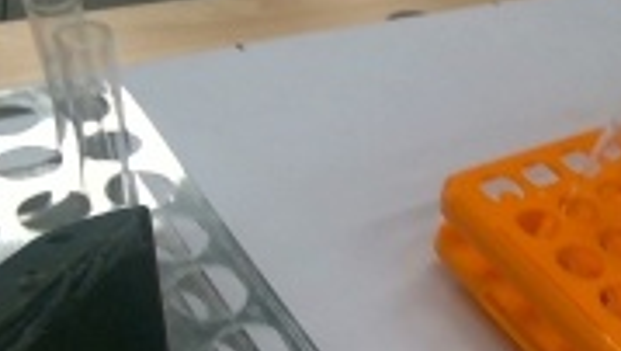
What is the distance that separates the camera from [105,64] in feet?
0.779

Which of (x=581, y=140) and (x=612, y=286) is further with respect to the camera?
(x=581, y=140)

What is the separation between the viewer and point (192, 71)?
1.401 ft

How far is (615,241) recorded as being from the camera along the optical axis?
0.886 feet

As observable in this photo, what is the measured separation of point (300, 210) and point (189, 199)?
0.117 meters

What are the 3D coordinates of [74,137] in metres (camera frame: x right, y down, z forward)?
(-0.070, -0.011, 0.247)

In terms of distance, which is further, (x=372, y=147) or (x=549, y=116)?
(x=549, y=116)

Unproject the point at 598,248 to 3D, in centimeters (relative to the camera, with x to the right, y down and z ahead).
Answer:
(10.5, 2.6, 26.0)

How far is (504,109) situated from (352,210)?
0.135m

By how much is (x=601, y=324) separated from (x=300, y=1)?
38.2 centimetres

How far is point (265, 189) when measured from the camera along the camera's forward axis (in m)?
0.350

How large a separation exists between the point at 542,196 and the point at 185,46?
0.276m

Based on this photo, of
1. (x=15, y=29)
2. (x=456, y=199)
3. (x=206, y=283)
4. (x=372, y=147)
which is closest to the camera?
(x=206, y=283)

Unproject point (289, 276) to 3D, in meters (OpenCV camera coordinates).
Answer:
(-0.007, 0.041, 0.307)

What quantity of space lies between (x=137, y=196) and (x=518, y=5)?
39.5 centimetres

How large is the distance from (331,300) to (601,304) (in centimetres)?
10.7

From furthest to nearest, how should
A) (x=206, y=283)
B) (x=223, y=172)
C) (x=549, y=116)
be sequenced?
(x=549, y=116) > (x=223, y=172) > (x=206, y=283)

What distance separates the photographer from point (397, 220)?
33.9 centimetres

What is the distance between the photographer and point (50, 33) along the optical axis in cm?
23.5

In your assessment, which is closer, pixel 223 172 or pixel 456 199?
pixel 456 199

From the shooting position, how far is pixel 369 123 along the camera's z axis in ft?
1.317

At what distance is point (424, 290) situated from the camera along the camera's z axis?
0.306 m

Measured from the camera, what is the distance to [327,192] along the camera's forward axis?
0.352 m
